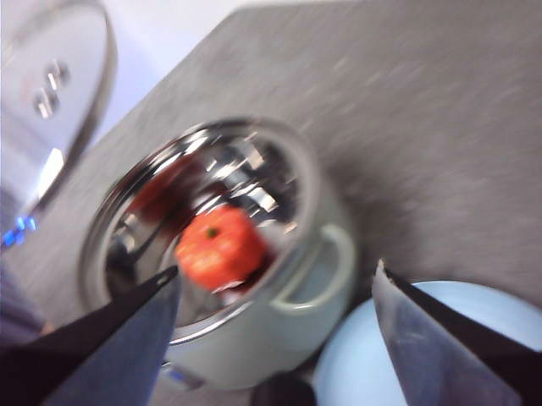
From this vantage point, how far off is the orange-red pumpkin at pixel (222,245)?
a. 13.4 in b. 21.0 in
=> a
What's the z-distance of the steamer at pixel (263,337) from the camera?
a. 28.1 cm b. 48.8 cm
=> a
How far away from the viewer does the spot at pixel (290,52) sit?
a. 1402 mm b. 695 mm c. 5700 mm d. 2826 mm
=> b
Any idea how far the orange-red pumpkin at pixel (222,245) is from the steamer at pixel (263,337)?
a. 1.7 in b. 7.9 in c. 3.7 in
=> c
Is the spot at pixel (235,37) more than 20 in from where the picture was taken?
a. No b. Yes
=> b
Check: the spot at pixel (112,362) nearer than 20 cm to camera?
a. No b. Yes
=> b
